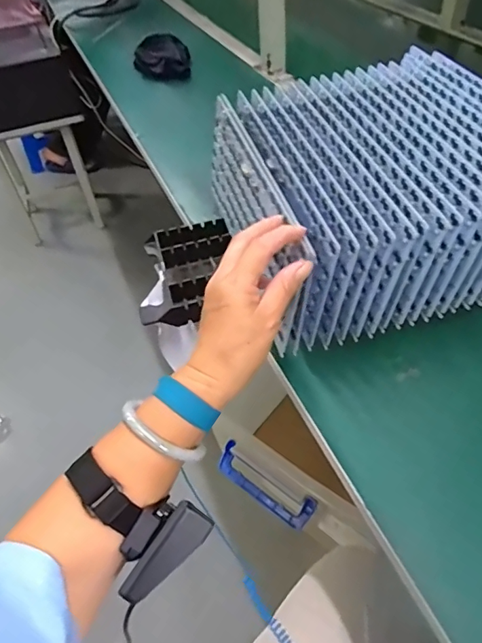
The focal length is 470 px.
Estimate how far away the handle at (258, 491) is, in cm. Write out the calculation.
Edges: (221, 453), (310, 518)
Physical span: about 19.1 cm
Span in the image = sqrt((310 - 221)^2 + (518 - 453)^2) = 110 px
Distance = focal length * physical span / span in the image = 470 * 19.1 / 110 = 81.6 cm
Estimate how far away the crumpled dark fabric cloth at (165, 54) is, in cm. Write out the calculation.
Edges: (133, 58), (191, 58)
Physical span: about 12.2 cm
Span in the image = 191 - 133 = 58 px
Distance = focal length * physical span / span in the image = 470 * 12.2 / 58 = 98.9 cm
